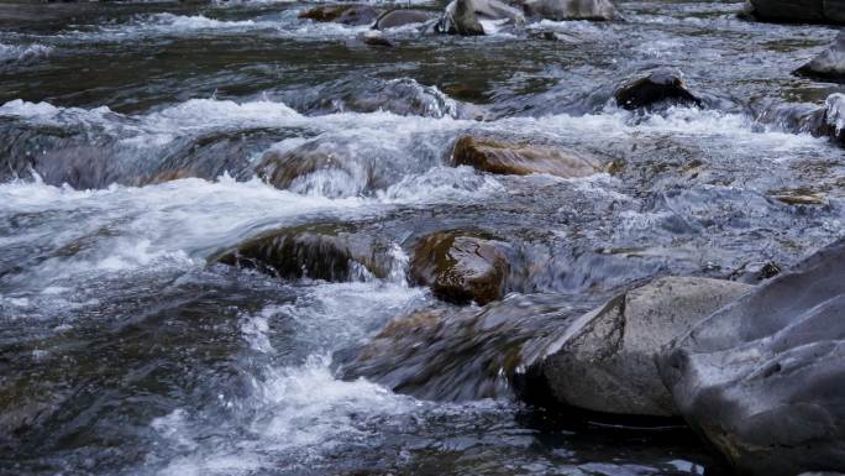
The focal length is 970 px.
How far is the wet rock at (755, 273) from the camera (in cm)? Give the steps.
Opposite edges: (729, 275), (782, 270)
Physical size ≈ 26.3 cm
Size in pixels = √((782 - 729)² + (275 - 270)²) = 53 px
Depth = focal length · physical size / size in pixels = 970 · 26.3 / 53 = 481.3 cm
